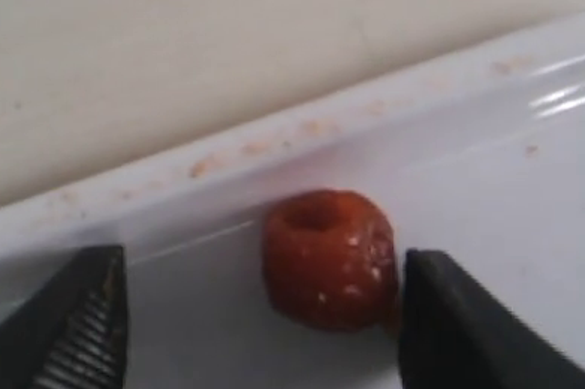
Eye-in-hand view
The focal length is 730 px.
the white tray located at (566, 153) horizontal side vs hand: right
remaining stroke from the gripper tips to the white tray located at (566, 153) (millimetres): 18
